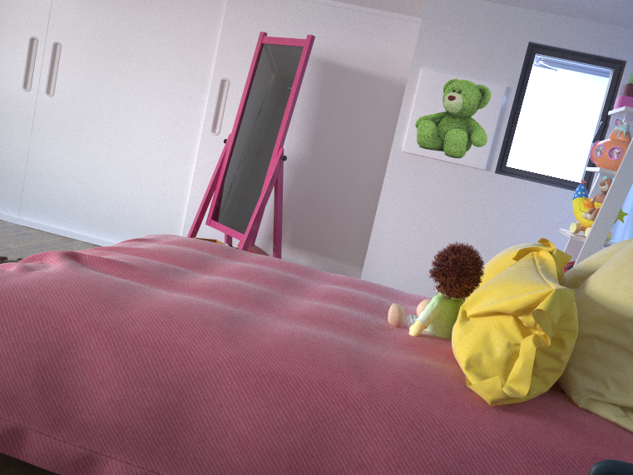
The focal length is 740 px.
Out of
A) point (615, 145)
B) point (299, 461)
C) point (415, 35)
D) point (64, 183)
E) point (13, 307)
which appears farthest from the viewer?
point (64, 183)

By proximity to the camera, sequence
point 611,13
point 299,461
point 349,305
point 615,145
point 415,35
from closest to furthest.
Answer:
point 299,461 < point 349,305 < point 615,145 < point 611,13 < point 415,35

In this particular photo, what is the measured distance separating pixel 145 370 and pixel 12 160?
3515 millimetres

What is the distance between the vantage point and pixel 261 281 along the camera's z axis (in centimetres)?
257

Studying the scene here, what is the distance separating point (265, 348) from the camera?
74.1 inches

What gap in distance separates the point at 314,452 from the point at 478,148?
2.54m

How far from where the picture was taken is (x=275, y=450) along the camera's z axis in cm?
169

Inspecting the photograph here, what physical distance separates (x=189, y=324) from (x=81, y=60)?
3.25 meters

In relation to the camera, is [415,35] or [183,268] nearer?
[183,268]

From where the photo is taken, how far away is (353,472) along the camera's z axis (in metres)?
1.67

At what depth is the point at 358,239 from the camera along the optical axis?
4.43m

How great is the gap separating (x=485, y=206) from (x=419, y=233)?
0.37 meters

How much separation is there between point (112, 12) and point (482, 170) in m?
2.48

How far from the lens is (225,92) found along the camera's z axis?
451cm

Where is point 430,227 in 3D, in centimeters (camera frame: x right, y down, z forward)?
(62, -5, 398)

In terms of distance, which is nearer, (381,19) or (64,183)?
(381,19)

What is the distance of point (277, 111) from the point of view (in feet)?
13.0

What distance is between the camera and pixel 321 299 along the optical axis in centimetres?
251

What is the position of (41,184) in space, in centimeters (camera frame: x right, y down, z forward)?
(-179, -35, 480)

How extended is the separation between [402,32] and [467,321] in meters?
2.64

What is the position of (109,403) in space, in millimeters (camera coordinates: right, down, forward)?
(-496, 398, 1754)

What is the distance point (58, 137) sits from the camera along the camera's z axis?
4.75 metres

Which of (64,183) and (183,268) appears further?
(64,183)
